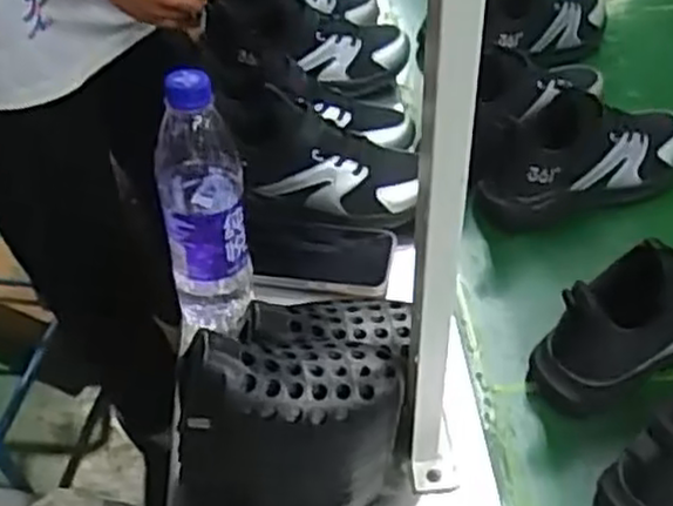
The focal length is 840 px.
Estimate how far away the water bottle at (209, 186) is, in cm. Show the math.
Edge pixels: (181, 68), (226, 334)
Real size ≈ 21.5 cm
Size in pixels = sqrt((226 - 181)^2 + (334 - 68)^2) = 270 px
Distance from the camera = focal length * real size / size in pixels = 840 * 21.5 / 270 = 66.9 cm
